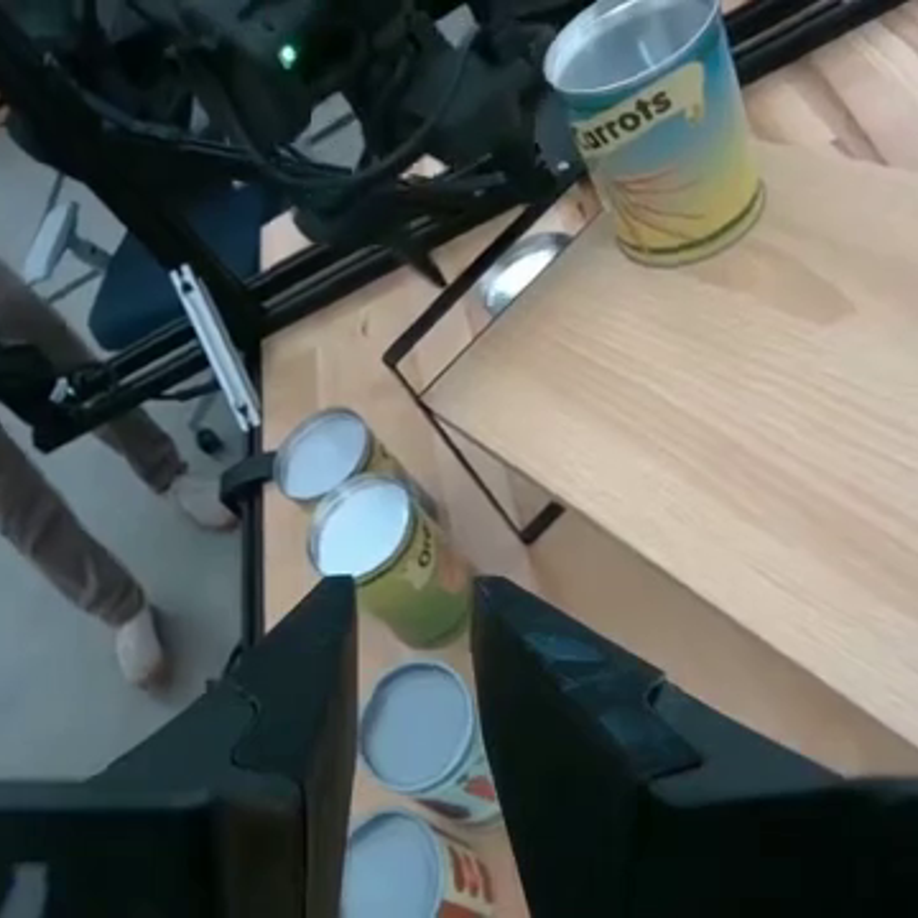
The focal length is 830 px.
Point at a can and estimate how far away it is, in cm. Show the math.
Position in the image: (638, 59)
Edges: (580, 146), (739, 109)
Size in the image = sqrt((739 - 580)^2 + (146 - 109)^2) = 163 px
Physical size ≈ 6.2 cm
Depth = focal length * physical size / size in the image = 830 * 6.2 / 163 = 31.6 cm
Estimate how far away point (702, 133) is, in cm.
32.5
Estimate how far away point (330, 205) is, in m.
0.467
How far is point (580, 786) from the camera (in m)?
0.071
